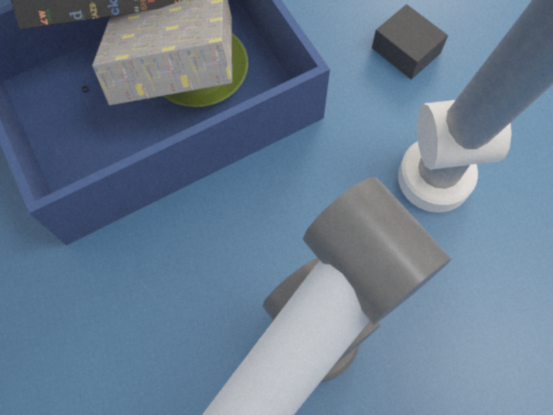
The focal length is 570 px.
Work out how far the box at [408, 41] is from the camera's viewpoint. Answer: 82.4 cm
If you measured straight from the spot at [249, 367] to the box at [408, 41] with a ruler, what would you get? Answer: 55.0 cm
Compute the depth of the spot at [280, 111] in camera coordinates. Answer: 74.4 cm
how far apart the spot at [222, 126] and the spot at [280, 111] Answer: 8.6 cm
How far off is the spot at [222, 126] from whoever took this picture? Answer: 70.5 cm
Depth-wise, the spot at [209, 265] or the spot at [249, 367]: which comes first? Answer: the spot at [249, 367]
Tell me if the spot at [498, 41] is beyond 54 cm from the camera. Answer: yes
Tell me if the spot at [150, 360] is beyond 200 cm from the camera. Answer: no
